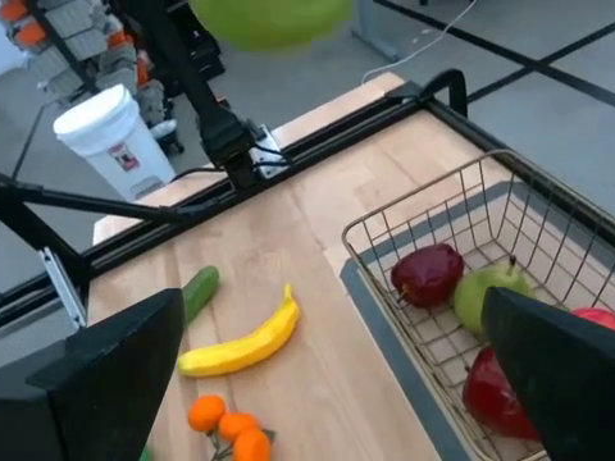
how far apart the surface at (499, 74) and the surface at (372, 370)
Answer in metres. Digits only.
Answer: 2.20
what is the distance from camera to the surface at (54, 94) minus the distance to the surface at (208, 140)
Answer in metres. Digits only.
Answer: 1.67
between the surface at (319, 50) and the surface at (214, 256) which is further from camera
Answer: surface at (319, 50)
how far away is the surface at (372, 370) from the camera in this shot
Answer in metres. Digits only.
Answer: 0.49
